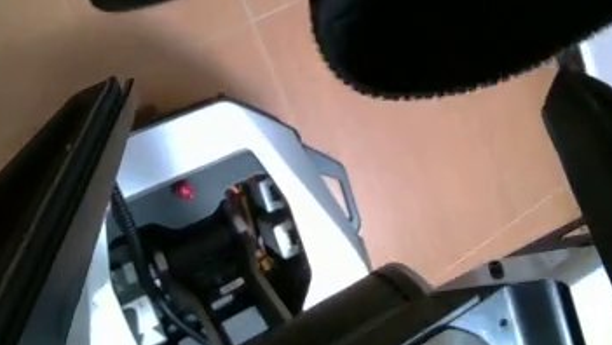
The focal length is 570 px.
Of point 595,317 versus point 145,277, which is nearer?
point 595,317

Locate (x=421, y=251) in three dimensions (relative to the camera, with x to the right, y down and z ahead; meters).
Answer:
(0.296, 0.200, 1.507)

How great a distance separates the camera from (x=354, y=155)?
4.519ft

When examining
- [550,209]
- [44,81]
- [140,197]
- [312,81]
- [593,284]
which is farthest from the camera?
[550,209]

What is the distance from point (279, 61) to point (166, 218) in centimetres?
47.9

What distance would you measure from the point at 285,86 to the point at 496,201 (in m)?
0.706

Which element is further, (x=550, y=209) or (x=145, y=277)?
(x=550, y=209)

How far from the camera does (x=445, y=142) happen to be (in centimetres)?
148.8

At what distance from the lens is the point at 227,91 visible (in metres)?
1.215

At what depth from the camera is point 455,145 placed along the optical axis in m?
1.507

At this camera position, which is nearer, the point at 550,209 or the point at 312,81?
the point at 312,81

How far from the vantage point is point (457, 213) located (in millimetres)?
1539

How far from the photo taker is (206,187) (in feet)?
3.156

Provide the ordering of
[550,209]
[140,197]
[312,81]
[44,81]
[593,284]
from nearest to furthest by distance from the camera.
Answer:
[593,284] → [140,197] → [44,81] → [312,81] → [550,209]

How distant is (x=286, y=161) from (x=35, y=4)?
551 millimetres

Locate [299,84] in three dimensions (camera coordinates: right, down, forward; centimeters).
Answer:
(-1.5, -20.1, 128.6)

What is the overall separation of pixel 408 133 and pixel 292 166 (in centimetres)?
51.3

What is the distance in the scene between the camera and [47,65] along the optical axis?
105.7 centimetres

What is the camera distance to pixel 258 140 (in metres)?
0.986

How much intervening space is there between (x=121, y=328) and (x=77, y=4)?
597mm

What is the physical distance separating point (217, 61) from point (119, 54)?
0.200m

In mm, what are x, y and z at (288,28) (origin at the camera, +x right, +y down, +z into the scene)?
(-38, -322, 1252)

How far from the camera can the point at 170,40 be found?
1147 mm
